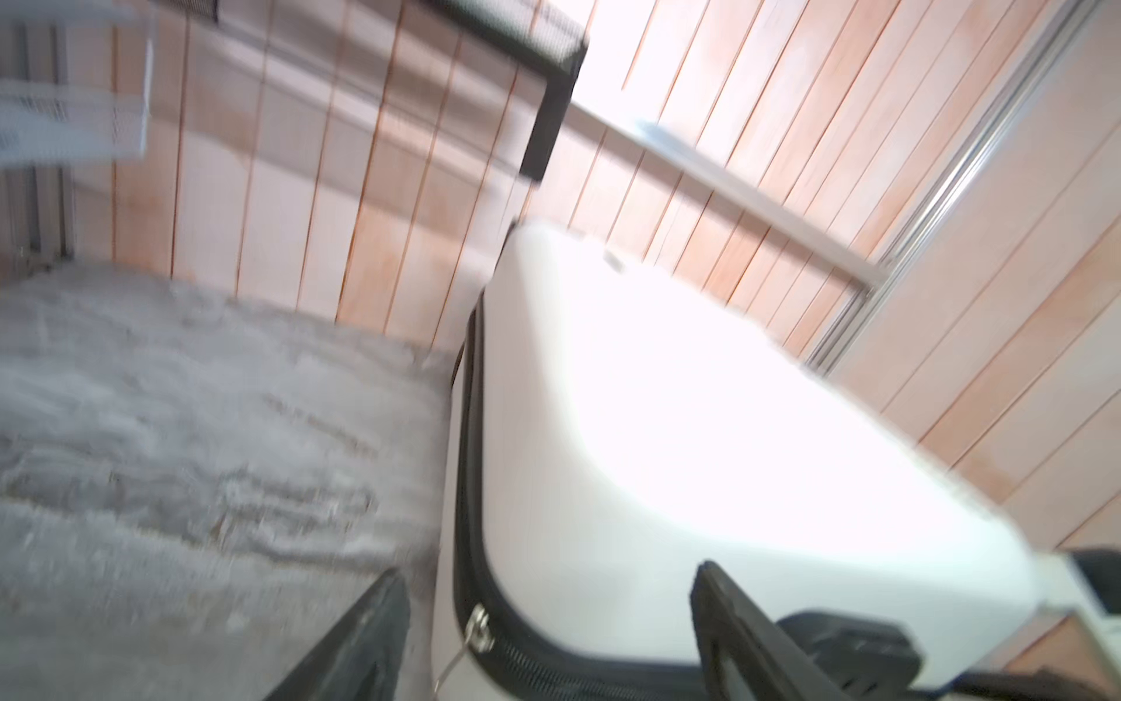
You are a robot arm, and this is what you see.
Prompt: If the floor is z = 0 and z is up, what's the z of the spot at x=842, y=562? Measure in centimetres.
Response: 19.2 cm

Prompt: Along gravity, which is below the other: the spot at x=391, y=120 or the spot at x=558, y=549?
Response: the spot at x=558, y=549

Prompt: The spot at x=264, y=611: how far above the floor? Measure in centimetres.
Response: 0.0 cm

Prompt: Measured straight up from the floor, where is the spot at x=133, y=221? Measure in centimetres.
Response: 3.9 cm

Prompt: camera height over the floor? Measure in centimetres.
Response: 26.2 cm

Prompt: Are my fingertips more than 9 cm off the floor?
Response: yes

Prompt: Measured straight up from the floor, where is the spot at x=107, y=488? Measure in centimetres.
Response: 0.0 cm

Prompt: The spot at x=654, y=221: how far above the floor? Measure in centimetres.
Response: 27.9 cm

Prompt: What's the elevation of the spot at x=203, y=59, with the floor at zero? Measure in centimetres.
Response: 22.3 cm

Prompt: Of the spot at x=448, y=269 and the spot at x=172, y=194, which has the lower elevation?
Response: the spot at x=172, y=194

